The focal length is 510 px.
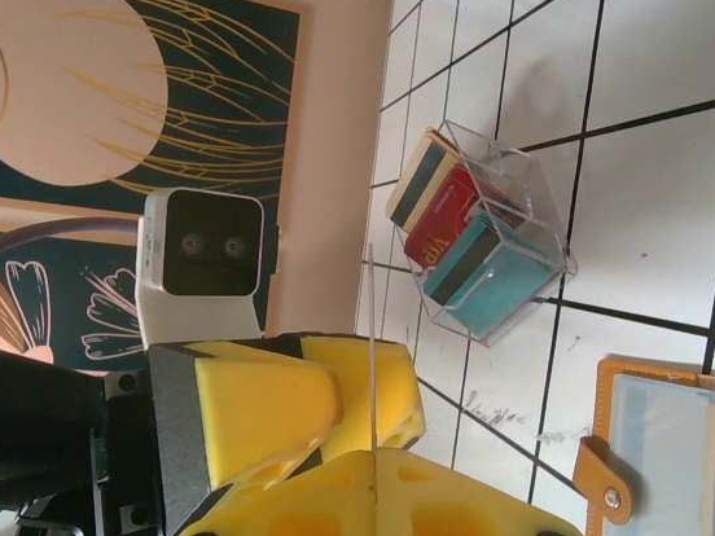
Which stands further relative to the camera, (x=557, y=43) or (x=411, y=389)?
(x=557, y=43)

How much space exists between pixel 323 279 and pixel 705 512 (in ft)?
1.957

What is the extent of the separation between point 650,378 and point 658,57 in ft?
0.523

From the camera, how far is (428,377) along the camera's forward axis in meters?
0.467

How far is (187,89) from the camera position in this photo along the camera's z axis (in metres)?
0.696

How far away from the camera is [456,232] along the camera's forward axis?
0.342 m

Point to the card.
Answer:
[372,342]

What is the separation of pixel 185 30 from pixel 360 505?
0.748 m

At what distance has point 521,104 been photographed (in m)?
0.369

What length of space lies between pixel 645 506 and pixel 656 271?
109 mm

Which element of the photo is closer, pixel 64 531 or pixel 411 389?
pixel 411 389

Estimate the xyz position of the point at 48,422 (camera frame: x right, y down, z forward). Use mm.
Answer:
(-121, 61, 198)

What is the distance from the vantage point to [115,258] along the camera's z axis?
0.680 m

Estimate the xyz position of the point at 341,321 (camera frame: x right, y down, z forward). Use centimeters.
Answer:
(-2.4, 8.1, 76.5)

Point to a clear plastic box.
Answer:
(488, 250)

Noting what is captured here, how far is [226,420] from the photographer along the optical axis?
13.0 centimetres

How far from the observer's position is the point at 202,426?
0.130 metres

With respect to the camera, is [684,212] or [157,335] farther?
[684,212]

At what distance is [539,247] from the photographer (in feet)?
0.988
